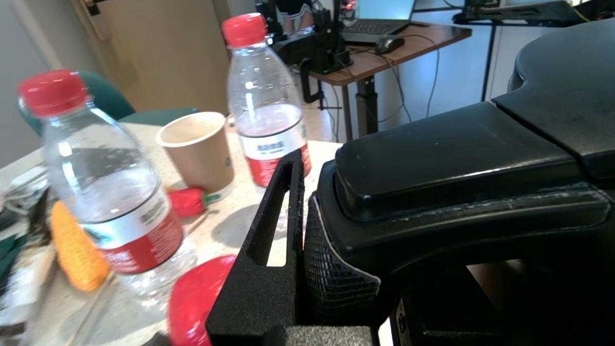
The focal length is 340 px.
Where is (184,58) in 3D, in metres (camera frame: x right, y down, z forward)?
(-0.857, -0.795, 2.353)

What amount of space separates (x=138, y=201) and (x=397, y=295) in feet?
0.714

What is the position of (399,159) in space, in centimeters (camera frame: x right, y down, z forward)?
(2.0, -0.3, 7.3)

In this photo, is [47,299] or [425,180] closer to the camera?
[425,180]

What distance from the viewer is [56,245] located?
352mm

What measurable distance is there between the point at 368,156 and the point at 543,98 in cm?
4.3

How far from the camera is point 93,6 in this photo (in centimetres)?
176.2

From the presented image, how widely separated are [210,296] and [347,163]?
0.612ft

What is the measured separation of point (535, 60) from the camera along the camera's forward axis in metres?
0.094

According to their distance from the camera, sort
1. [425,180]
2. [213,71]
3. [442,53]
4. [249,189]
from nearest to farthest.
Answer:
1. [425,180]
2. [249,189]
3. [442,53]
4. [213,71]

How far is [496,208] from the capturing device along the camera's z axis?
6.1 centimetres

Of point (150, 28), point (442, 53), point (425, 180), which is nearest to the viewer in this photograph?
point (425, 180)

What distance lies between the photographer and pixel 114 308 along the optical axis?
1.012ft

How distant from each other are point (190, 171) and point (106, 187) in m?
0.167

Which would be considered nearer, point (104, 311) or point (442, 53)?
point (104, 311)

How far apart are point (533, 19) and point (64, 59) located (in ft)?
6.754

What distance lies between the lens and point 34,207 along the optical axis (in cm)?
40.3

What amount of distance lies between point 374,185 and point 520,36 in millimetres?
1578

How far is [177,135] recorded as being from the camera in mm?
409

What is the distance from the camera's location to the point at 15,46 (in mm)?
1460

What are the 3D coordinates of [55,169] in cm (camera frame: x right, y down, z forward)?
(-16.2, -0.2, 21.4)

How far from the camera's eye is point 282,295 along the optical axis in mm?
73
